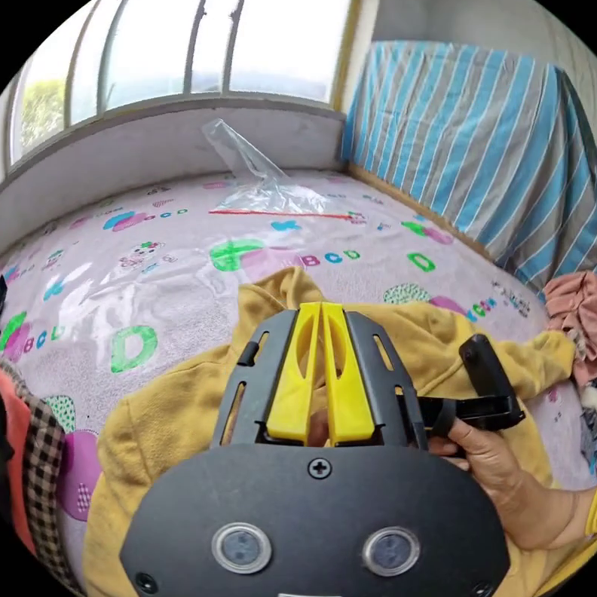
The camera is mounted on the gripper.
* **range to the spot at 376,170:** 112.2 cm
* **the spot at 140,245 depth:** 48.0 cm
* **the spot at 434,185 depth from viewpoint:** 79.4 cm
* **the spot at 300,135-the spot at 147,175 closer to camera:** the spot at 147,175
